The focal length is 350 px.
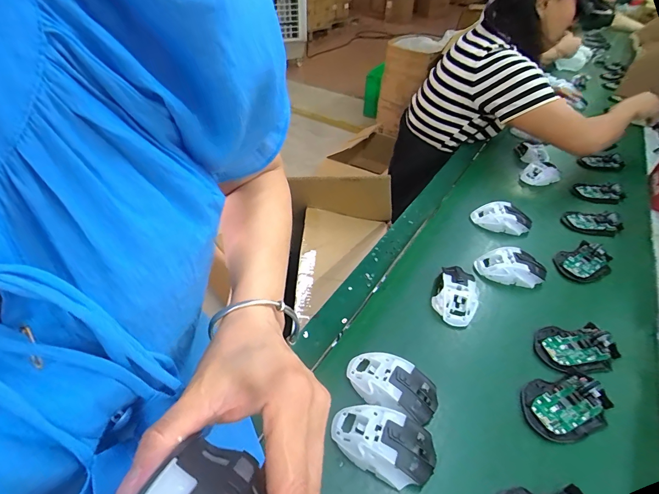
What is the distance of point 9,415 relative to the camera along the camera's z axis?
12.7cm

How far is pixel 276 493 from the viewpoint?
0.490 ft

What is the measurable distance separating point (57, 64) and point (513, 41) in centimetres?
92.1

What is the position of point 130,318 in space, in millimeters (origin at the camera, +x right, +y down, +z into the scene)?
(-95, 34, 164)

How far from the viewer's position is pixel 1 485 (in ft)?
0.41

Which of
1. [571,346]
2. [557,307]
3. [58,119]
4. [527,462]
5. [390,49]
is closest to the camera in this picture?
[58,119]

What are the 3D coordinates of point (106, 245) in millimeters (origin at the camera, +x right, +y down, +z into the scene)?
(-96, -1, 149)

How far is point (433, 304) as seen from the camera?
547mm

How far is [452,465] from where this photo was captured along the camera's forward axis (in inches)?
15.45

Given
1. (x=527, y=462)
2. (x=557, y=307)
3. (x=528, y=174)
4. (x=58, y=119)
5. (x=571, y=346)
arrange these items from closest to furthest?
(x=58, y=119) < (x=527, y=462) < (x=571, y=346) < (x=557, y=307) < (x=528, y=174)

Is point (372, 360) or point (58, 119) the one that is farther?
point (372, 360)

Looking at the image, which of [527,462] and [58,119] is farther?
[527,462]

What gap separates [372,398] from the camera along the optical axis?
0.42 meters

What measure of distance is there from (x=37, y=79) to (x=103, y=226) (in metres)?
0.06

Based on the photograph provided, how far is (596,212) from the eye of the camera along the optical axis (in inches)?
29.24

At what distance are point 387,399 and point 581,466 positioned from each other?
0.751 ft

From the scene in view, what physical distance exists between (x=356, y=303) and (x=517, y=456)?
28.0 centimetres

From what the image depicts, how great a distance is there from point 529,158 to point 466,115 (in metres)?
0.20

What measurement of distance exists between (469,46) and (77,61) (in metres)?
0.94

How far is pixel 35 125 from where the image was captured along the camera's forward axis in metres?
0.12

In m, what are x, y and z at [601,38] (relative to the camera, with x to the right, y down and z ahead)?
(1.363, -1.046, 1.733)

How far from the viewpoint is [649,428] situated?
0.45 meters

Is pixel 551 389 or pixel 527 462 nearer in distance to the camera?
pixel 527 462
